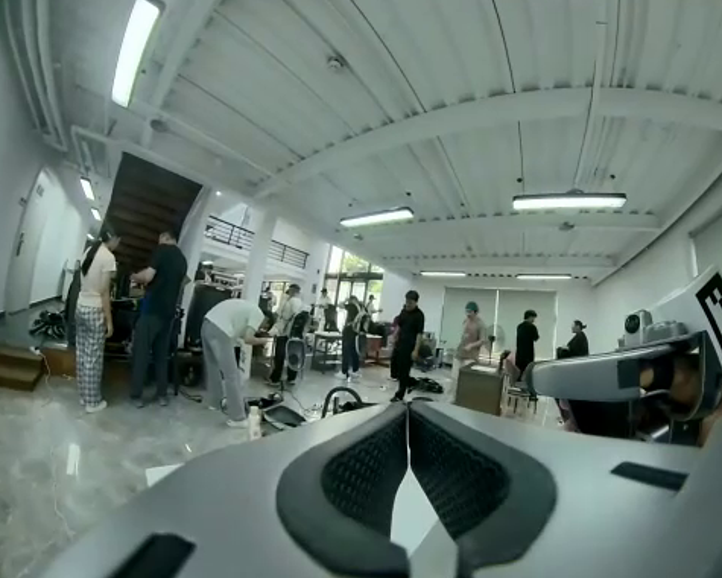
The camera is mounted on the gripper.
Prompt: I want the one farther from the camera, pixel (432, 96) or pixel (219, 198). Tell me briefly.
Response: Farther: pixel (219, 198)

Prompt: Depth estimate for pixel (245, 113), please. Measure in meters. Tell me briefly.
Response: I'd estimate 1.91m.

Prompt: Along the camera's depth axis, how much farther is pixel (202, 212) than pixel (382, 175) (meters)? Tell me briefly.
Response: About 0.44m.

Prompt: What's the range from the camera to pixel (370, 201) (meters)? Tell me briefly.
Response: Close to 3.41m.

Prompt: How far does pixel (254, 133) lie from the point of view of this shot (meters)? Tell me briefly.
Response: I'd say 2.20m.

